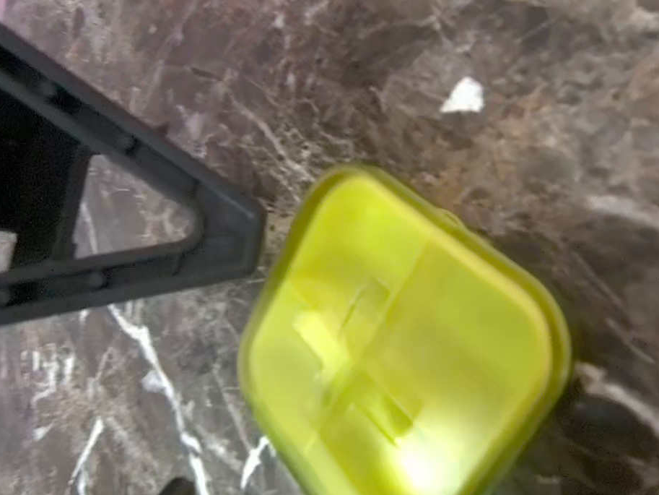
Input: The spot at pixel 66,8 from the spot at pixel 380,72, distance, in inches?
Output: 9.1 in
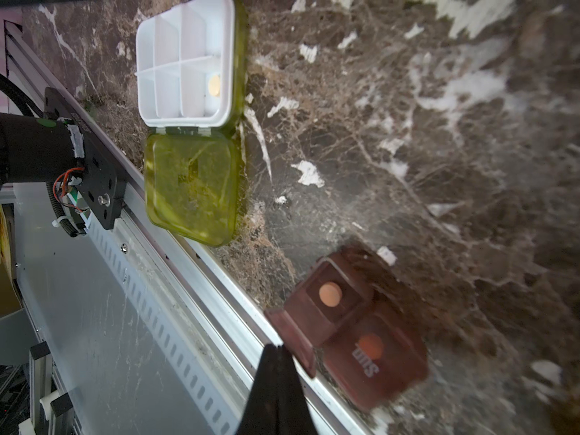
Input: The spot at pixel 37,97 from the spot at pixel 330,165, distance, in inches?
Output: 18.1 in
